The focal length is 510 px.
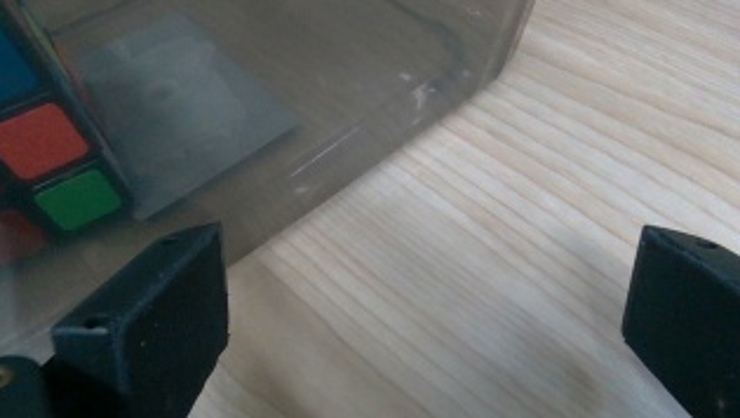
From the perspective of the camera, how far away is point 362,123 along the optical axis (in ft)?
0.482

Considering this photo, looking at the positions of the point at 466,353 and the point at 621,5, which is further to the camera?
the point at 621,5

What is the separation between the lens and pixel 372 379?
0.109 meters

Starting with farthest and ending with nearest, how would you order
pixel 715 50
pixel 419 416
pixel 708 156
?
pixel 715 50, pixel 708 156, pixel 419 416

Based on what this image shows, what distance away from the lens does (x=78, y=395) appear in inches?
2.46

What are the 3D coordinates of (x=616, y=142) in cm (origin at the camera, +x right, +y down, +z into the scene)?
(7.0, -1.9, 14.5)

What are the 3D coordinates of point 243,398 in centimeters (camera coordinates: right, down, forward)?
(-2.7, 4.0, 10.7)

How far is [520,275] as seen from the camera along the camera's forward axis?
0.122 metres

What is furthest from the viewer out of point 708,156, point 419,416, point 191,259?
point 708,156

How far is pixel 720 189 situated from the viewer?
0.134 meters

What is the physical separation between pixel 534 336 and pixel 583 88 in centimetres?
8.4

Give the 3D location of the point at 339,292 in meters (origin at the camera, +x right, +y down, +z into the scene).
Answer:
(-0.007, 0.020, 0.120)

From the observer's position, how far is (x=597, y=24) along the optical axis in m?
0.174

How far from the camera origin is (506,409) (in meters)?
0.104

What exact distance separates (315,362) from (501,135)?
82 mm

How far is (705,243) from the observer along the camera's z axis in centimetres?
8.3

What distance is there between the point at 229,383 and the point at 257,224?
3.9cm

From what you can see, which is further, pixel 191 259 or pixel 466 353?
pixel 466 353

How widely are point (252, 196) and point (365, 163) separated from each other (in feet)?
0.108

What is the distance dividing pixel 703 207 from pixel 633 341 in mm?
50

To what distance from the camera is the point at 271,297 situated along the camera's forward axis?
120 millimetres

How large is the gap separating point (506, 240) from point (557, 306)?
0.066 feet

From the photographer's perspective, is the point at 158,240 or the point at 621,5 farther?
the point at 621,5
